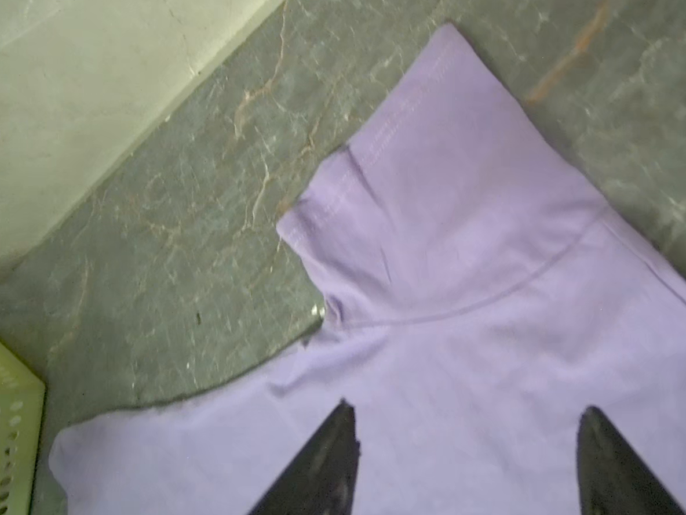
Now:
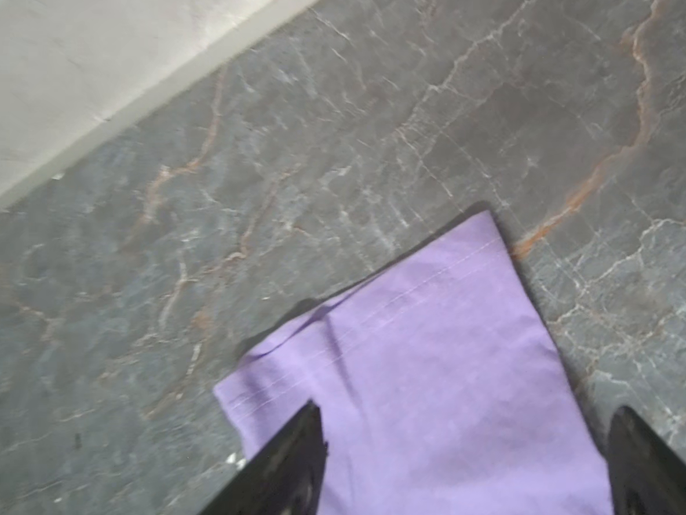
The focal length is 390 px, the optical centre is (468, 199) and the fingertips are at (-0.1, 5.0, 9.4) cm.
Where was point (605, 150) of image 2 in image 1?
out of view
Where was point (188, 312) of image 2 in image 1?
[273, 203]
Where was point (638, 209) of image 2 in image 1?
[638, 35]
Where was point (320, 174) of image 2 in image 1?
[368, 69]
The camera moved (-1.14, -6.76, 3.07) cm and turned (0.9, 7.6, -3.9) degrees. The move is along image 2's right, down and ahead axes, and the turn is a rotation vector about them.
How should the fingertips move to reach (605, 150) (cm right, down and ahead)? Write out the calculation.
In image 1: out of view, so can't triangulate
Estimated depth ≈ 16.8 cm
Right of the camera = (x − centre x) × depth / focal length = (605 − 468) × 16.8 / 390 = 5.9 cm
Down from the camera = (y − centre y) × depth / focal length = (150 − 199) × 16.8 / 390 = -2.1 cm
From the fingertips = (right, down, depth) − fingertips = (5.9, -2.1, 16.8) − (-0.1, 5.0, 9.4) = (6.0, -7.1, 7.4) cm
Would the fingertips close on that exact spot? no
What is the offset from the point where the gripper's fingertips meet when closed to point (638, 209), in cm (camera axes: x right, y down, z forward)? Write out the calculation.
In image 1: (638, 35)
Lens distortion: small, but non-square pixels can throw off triangulation
Estimated depth ≈ 16.1 cm
Right of the camera = (x − centre x) × depth / focal length = (638 − 468) × 16.1 / 390 = 7.0 cm
Down from the camera = (y − centre y) × depth / focal length = (209 − 199) × 16.1 / 390 = 0.4 cm
From the fingertips = (right, down, depth) − fingertips = (7.0, 0.4, 16.1) − (-0.1, 5.0, 9.4) = (7.1, -4.6, 6.7) cm
Would the fingertips close on that exact spot? no
